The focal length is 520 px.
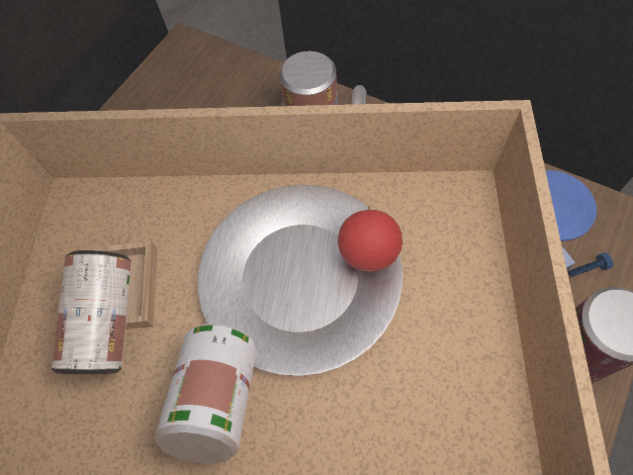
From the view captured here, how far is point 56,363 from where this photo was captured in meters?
0.503

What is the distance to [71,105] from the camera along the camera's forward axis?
75.6 cm

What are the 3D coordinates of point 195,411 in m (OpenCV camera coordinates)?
(-0.103, 0.148, 0.440)

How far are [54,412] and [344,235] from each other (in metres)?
0.363

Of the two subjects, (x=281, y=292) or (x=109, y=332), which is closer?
(x=109, y=332)

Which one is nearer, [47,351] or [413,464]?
[413,464]

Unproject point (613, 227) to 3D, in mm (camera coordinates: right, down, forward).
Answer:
(354, -12, 615)

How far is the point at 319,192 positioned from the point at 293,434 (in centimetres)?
28.1

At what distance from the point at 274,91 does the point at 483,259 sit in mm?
372

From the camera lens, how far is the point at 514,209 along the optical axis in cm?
57.4

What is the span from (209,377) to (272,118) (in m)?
0.283

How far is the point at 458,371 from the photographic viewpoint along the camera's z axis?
547 mm

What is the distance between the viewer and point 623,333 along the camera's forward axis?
1.435 ft

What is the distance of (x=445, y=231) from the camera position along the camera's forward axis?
621 mm

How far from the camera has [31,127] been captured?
1.943 ft

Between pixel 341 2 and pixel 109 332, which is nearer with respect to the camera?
pixel 109 332

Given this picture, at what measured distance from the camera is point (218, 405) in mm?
449
